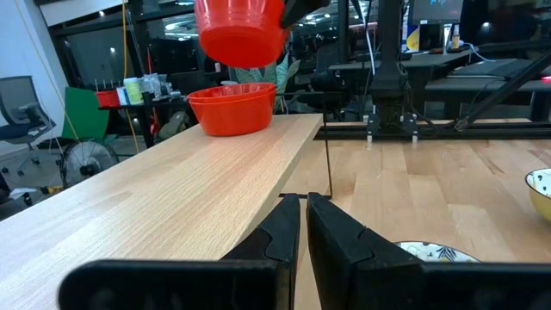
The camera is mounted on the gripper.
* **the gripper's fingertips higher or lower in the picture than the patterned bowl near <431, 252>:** higher
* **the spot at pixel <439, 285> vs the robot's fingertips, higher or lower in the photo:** lower
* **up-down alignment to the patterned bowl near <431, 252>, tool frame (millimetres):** 125 down
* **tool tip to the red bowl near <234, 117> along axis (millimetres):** 254
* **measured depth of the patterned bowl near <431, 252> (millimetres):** 271
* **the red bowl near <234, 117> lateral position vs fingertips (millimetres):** 66 to the left
